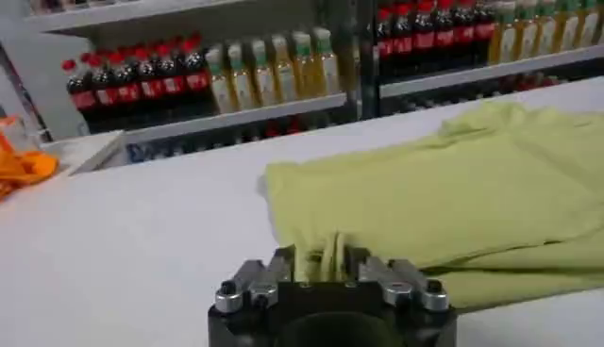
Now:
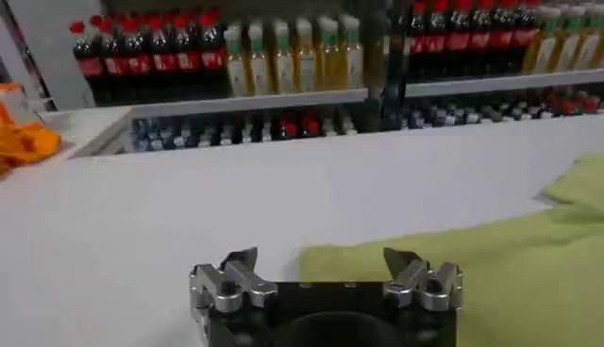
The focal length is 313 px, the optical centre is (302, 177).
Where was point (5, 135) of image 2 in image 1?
[6, 161]
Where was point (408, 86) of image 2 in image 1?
[382, 87]
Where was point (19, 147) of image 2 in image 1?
[20, 170]
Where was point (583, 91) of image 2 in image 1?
[553, 76]
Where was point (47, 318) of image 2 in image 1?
[54, 293]
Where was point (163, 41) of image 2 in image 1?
[150, 69]
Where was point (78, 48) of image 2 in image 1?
[71, 84]
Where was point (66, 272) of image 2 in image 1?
[69, 259]
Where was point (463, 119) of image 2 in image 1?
hidden
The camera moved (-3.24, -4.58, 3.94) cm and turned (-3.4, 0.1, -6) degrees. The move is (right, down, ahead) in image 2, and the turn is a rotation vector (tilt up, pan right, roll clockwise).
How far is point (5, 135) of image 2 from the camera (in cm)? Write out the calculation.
Same point in image 1: (6, 161)
Lens distortion: small
With the camera's turn undone = (6, 161) rotated by (3.4, -0.1, 6) degrees = (7, 111)
Shift in y = 111 - 135 = -24 px
Pixels from centre = 111 - 177 = -66 px
Depth = (focal length * move down - pixels from centre * move ahead) / shift = (313 * (-4.58) - (-66) * 3.94) / (-24) = (-1433.54 - (-260.04)) / (-24) = -1173.5 / (-24) = 48.9 cm
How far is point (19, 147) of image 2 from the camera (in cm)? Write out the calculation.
Same point in image 1: (20, 170)
Lens distortion: small
With the camera's turn undone = (20, 170) rotated by (3.4, -0.1, 6) degrees = (21, 122)
Shift in y = 122 - 147 = -25 px
Pixels from centre = 122 - 177 = -55 px
Depth = (focal length * move down - pixels from centre * move ahead) / shift = (313 * (-4.58) - (-55) * 3.94) / (-25) = (-1433.54 - (-216.7)) / (-25) = -1216.84 / (-25) = 48.7 cm
